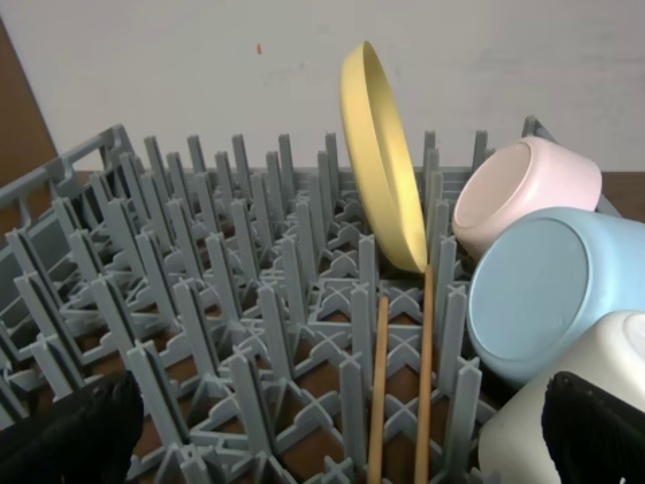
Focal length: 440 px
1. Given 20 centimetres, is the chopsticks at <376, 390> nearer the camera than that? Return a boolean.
False
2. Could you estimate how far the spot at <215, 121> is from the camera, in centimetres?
Maybe 61.5 centimetres.
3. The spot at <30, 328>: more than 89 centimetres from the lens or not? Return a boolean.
False
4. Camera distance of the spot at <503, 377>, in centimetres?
Approximately 22.6 centimetres.
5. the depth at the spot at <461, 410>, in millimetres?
The depth is 201 millimetres.
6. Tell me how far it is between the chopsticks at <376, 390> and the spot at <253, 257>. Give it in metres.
0.162 metres
